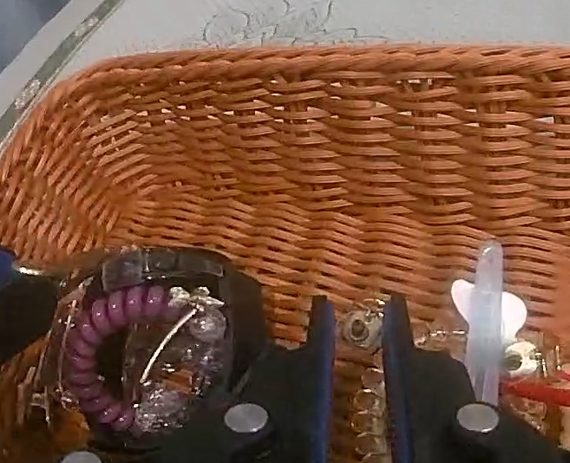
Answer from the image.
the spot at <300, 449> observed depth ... 77 mm.
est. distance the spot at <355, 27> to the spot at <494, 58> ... 158 mm.
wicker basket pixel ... <535, 162>
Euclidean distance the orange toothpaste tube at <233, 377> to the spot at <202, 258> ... Orange toothpaste tube not visible.
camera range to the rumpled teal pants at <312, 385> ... No rumpled teal pants visible.
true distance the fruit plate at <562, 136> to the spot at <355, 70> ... No fruit plate in this image.
